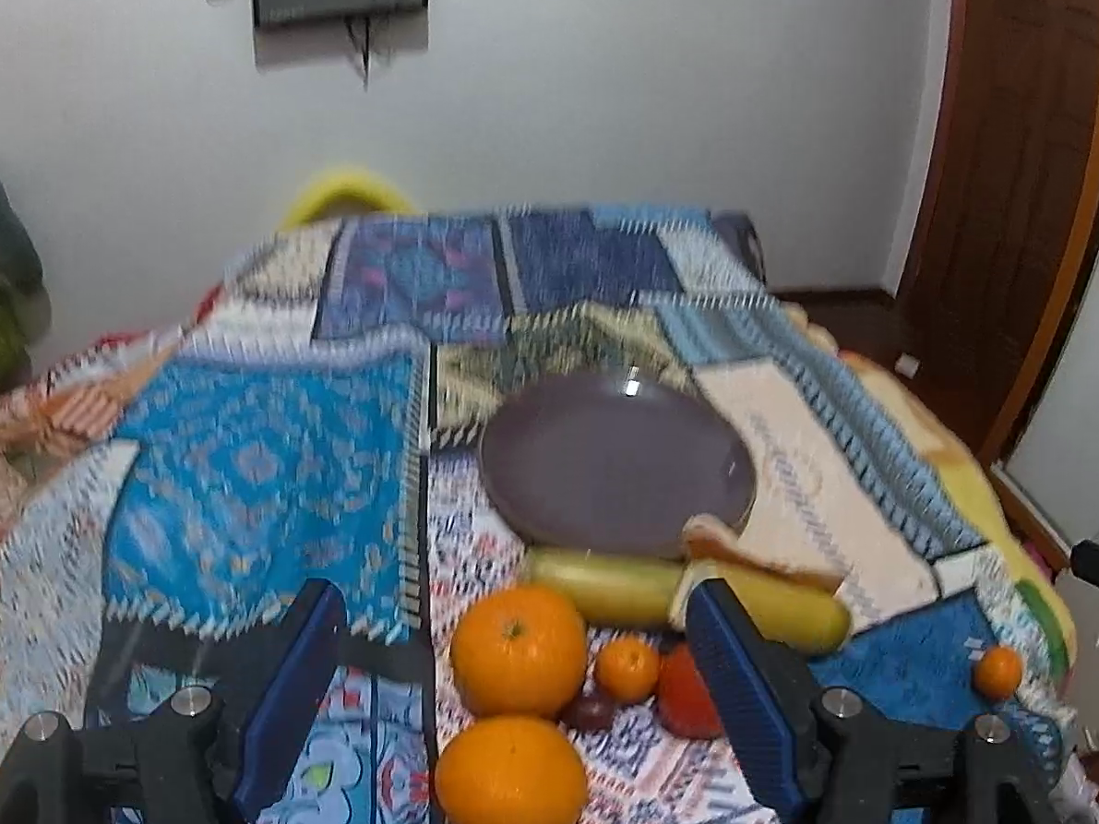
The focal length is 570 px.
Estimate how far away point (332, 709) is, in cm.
24.2
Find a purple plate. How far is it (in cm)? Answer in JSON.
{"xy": [596, 462], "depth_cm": 40.2}
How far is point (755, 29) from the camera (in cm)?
124.0
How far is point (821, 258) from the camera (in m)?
1.848
